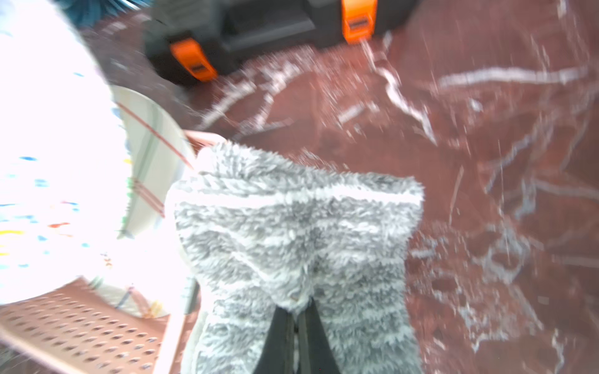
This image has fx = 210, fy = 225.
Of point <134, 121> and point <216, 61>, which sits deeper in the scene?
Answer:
point <216, 61>
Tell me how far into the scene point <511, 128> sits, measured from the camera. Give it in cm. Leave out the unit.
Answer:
21.8
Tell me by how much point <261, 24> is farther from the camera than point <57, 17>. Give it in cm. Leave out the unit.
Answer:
17.7
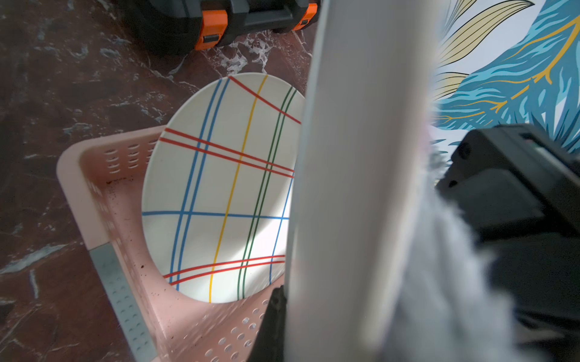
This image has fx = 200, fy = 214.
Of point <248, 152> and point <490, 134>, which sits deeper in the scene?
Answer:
point <248, 152>
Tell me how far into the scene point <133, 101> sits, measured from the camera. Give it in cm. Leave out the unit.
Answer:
22.9
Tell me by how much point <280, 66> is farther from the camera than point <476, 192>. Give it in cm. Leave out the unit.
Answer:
31.5
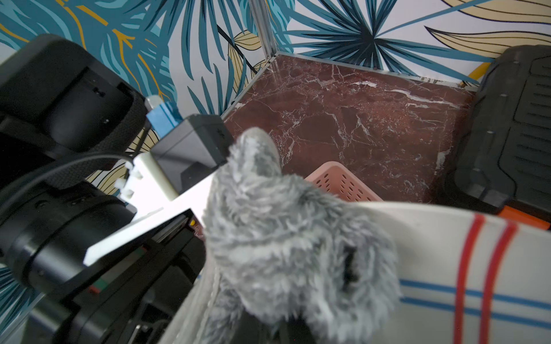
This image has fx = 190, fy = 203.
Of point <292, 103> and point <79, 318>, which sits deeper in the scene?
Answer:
point <292, 103>
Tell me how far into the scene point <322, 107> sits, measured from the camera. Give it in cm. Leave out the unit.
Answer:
45.3
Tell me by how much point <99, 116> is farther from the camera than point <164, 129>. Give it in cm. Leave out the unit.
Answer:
2.5
